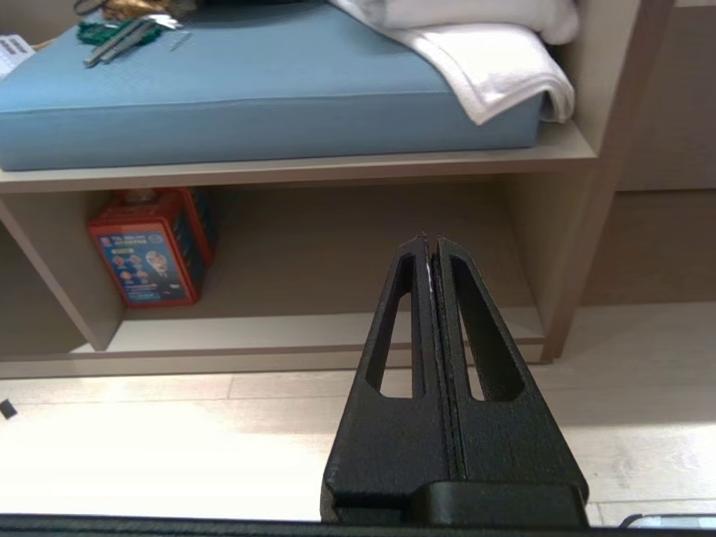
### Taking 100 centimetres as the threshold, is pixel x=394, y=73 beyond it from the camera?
No

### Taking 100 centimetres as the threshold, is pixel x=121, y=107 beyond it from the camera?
No

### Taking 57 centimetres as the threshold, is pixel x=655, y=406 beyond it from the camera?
Yes

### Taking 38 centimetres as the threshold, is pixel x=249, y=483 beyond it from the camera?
Yes

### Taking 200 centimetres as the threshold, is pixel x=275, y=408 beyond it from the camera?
No

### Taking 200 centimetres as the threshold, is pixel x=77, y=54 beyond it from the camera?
No

